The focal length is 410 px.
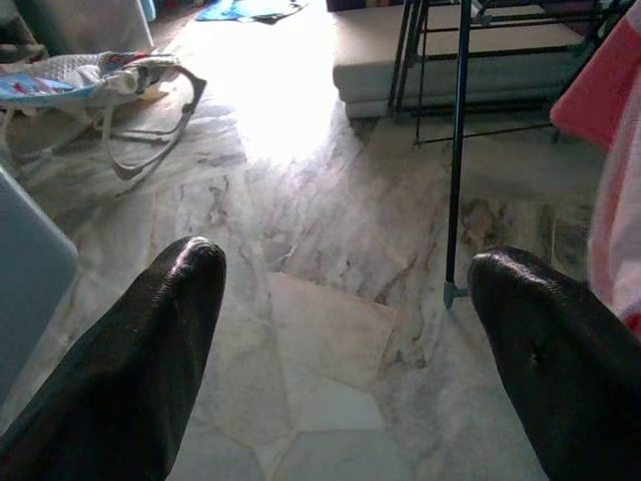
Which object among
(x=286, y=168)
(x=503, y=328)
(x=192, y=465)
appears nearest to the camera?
(x=503, y=328)

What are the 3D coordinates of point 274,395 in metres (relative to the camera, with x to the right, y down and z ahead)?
(-0.089, 0.287, 0.750)

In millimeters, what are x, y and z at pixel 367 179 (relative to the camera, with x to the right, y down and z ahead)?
(126, -174, 1153)

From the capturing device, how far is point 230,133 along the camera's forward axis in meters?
1.37

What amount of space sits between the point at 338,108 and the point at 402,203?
54.2 centimetres

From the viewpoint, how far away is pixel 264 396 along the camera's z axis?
750 millimetres

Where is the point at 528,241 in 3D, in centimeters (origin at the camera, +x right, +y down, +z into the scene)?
(48.7, 0.0, 95.1)

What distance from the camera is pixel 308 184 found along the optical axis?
1153 mm

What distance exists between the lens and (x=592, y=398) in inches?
2.36

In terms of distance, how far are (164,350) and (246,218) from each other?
102.7 centimetres

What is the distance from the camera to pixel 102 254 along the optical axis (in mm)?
1018

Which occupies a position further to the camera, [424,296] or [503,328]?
[424,296]

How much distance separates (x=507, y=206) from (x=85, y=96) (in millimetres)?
1148

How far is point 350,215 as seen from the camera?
105.4cm

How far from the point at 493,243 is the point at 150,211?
0.90 metres

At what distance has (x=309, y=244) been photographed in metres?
1.00

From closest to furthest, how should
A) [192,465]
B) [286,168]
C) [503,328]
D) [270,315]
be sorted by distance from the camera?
[503,328]
[192,465]
[270,315]
[286,168]

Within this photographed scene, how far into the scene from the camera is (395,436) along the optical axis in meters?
0.69

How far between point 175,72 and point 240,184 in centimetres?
53.2

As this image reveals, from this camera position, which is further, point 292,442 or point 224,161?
point 224,161

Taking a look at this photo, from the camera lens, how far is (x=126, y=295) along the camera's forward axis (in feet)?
0.23

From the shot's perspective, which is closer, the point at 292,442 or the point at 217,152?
the point at 292,442

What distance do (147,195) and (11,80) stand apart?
0.51m
